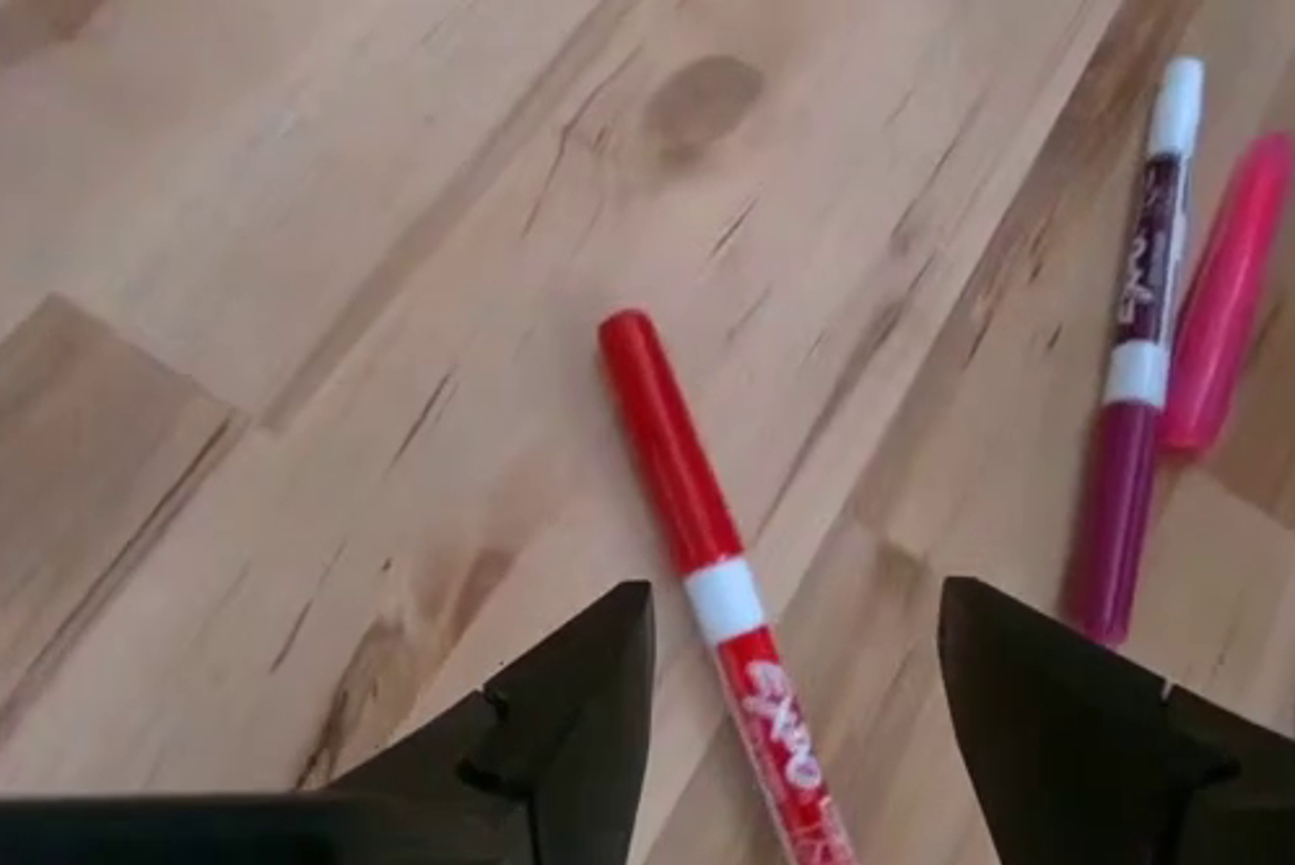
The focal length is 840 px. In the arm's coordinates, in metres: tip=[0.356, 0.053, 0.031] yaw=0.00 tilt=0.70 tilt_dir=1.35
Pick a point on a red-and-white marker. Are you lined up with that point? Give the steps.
Red-and-white marker: pixel (707, 554)
Going straight down, the gripper lands at: (760, 642)
Offset right in the image ≈ -0.009 m
Offset up in the image ≈ 0.014 m
Image right, in the arm's axes = (cos(yaw), sin(yaw)) = (cos(0.00), sin(0.00)) = (1.000, 0.000)
Image up, in the arm's axes = (-sin(yaw), cos(yaw)) = (0.000, 1.000)
Move = offset right × image right + offset up × image up = -0.009 × (1.000, 0.000) + 0.014 × (0.000, 1.000) = (-0.009, 0.014) m
Target = tip + move = (0.356, 0.053) + (-0.009, 0.014) = (0.347, 0.067) m
Distance to move = √((-0.009)² + 0.014²) = 0.017 m
Lined up (within 0.02 m)? 0.017 < 0.02, so yes
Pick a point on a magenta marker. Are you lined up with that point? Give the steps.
Magenta marker: pixel (1140, 359)
Going straight down, the gripper lands at: (760, 642)
Offset right in the image ≈ 0.076 m
Offset up in the image ≈ 0.056 m
Image right, in the arm's axes = (cos(yaw), sin(yaw)) = (cos(0.00), sin(0.00)) = (1.000, 0.000)
Image up, in the arm's axes = (-sin(yaw), cos(yaw)) = (0.000, 1.000)
Move = offset right × image right + offset up × image up = 0.076 × (1.000, 0.000) + 0.056 × (0.000, 1.000) = (0.076, 0.056) m
Target = tip + move = (0.356, 0.053) + (0.076, 0.056) = (0.432, 0.109) m
Distance to move = √(0.076² + 0.056²) = 0.094 m
Lined up (within 0.02 m)? 0.094 ≥ 0.02, so no
